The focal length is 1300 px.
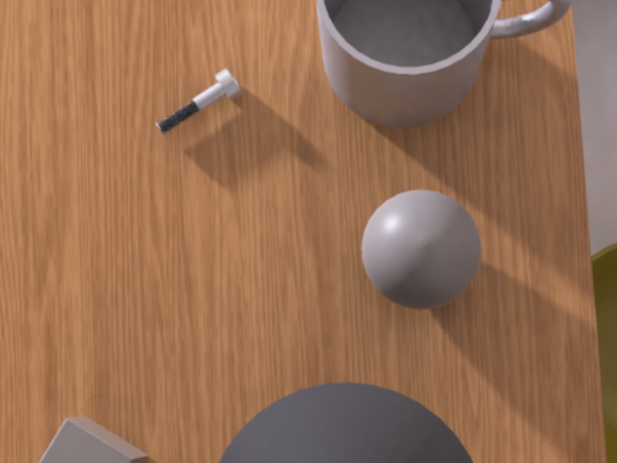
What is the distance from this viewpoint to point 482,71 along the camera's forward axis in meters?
0.654

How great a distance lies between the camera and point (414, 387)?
635mm

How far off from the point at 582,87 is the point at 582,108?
0.52 inches

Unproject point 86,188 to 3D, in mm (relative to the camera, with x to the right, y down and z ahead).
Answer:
(-111, -21, 655)

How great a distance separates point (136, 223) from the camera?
65.2 centimetres

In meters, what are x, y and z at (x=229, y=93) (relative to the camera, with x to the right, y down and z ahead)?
(-0.039, -0.068, 0.645)

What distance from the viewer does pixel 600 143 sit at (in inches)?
31.93

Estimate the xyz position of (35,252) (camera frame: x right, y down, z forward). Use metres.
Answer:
(-0.136, 0.010, 0.652)

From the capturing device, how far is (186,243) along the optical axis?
64.9 cm

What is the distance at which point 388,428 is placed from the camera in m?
0.382

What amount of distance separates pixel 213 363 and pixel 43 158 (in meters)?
0.134

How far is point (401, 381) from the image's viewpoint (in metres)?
0.635

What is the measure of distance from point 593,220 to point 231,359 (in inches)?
11.02

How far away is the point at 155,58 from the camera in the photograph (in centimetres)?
66.3

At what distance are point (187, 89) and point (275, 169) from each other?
6.1cm

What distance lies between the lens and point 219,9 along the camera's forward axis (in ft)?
2.180
